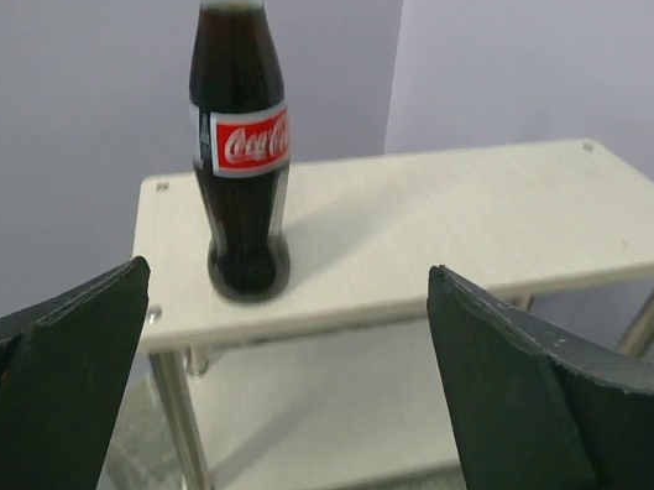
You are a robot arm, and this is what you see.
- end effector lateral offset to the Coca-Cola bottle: Left 3.1cm.
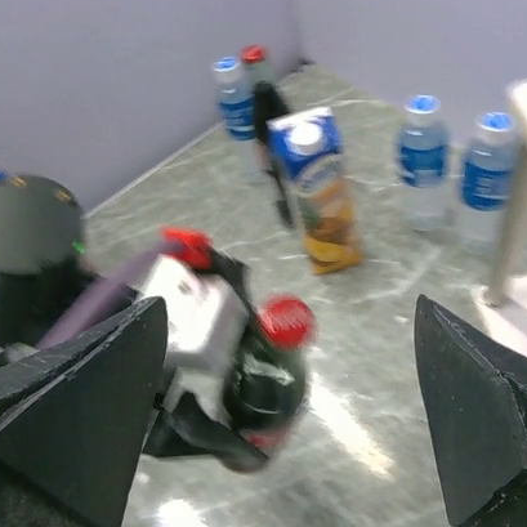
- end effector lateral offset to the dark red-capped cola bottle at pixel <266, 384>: Left 2.0cm.
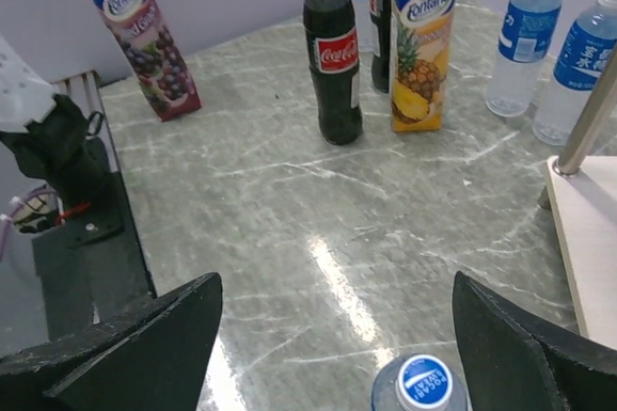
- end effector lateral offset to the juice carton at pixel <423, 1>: Right 8.3cm.
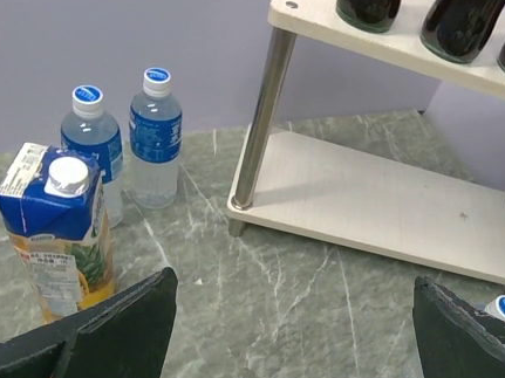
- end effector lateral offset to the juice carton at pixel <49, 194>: Left 20.8cm.
